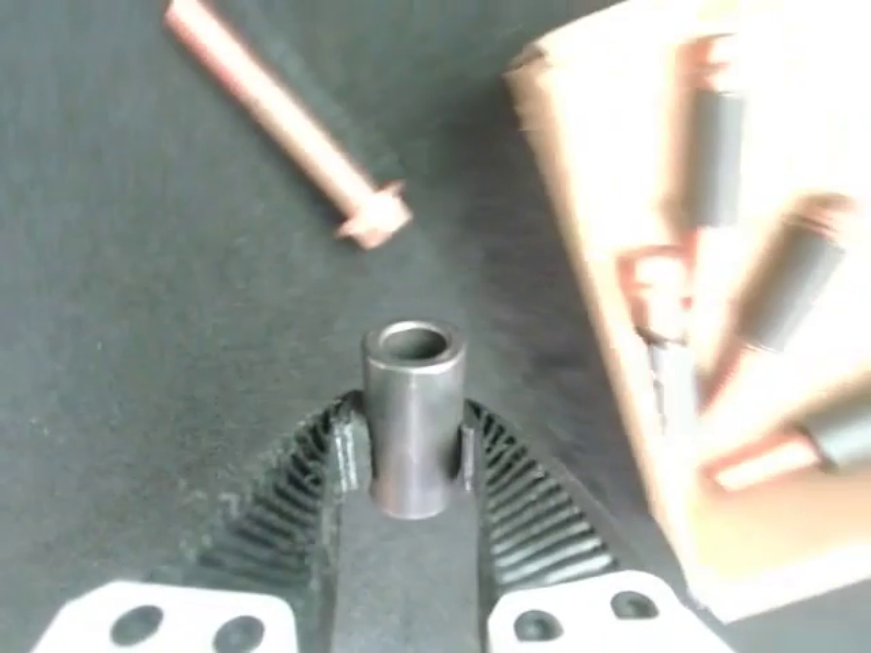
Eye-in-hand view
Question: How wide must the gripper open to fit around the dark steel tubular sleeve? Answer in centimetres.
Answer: 1.9 centimetres

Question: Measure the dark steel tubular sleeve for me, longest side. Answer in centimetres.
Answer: 4.2 centimetres

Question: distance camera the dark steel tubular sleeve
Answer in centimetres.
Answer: 11.8 centimetres

